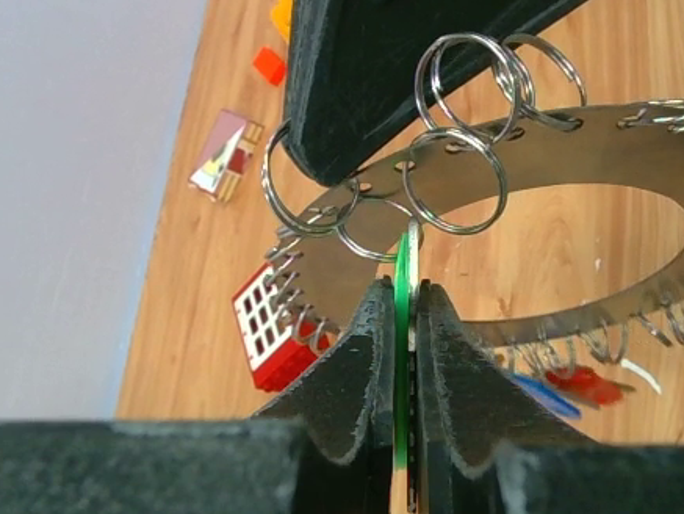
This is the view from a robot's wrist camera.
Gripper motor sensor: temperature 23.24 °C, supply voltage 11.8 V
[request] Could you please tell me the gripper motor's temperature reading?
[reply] It is 23.24 °C.
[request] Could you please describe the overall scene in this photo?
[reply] A dark gripper is seen from above a wooden surface, with its two jaws close together near a flat, curved metal band that has many metal rings threaded through holes along its edges. Several small, colourful objects lie on the surface beyond, and a plain pale grey area fills the left side.
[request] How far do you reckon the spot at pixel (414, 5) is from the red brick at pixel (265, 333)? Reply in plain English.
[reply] Straight-line distance, the spot at pixel (414, 5) to the red brick at pixel (265, 333): 18 in.
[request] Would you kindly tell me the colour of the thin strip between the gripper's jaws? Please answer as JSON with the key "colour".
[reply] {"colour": "green"}
